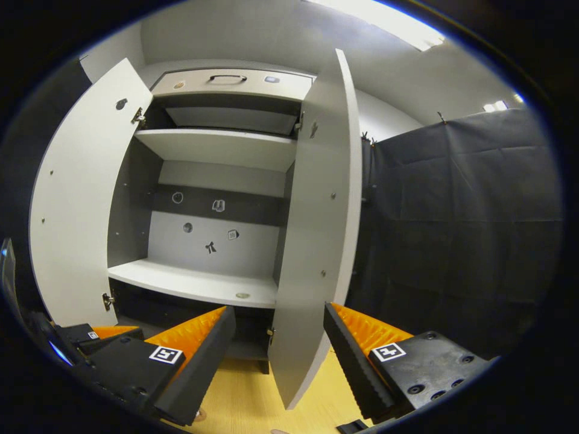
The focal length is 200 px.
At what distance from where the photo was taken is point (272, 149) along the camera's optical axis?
477mm

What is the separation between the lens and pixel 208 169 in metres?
0.600

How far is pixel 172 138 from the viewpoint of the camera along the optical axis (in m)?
0.412

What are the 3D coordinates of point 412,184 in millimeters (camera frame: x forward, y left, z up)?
(876, -668, 200)

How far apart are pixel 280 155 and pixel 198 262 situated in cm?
46.9

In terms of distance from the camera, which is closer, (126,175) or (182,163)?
(126,175)

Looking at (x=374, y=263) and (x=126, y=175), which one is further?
(x=374, y=263)

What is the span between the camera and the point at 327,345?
0.163 m

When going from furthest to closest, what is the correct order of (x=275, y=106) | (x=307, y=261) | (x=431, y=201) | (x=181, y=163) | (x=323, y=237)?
(x=431, y=201)
(x=181, y=163)
(x=275, y=106)
(x=307, y=261)
(x=323, y=237)

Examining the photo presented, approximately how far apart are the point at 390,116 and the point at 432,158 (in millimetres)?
1202

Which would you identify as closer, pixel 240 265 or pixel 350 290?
pixel 240 265

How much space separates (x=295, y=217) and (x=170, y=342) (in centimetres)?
30.8

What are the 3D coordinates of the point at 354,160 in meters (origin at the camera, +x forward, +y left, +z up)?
(0.181, -0.067, 0.066)

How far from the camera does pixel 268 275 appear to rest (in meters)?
0.619

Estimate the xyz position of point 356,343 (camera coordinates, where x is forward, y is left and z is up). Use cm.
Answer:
(8.0, -3.9, -7.9)

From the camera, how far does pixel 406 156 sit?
0.924m

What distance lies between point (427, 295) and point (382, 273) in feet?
1.052

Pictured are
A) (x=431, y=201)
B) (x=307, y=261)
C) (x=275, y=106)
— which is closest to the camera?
(x=307, y=261)

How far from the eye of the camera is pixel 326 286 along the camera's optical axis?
0.189 meters

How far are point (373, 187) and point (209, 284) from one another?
3.547ft

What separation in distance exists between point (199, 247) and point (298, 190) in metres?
0.416

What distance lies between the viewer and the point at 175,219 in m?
0.568

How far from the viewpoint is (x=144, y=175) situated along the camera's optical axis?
0.467 meters
